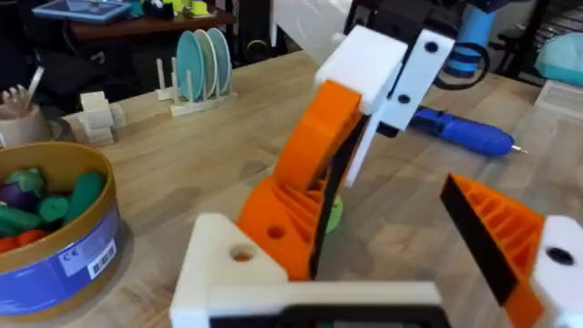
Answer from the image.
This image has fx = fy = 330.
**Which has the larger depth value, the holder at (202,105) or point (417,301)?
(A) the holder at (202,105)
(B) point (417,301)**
A

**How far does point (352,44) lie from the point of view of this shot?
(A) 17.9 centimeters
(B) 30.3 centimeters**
A

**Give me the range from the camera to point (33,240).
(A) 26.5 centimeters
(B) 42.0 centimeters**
A

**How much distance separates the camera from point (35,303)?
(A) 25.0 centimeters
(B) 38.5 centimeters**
A

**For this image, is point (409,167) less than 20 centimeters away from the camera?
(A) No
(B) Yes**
A

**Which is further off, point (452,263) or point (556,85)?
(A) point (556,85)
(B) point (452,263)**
A

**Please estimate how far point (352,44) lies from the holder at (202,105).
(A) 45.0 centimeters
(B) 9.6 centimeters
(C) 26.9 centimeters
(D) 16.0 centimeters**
A

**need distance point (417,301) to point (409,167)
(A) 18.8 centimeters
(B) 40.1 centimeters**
B

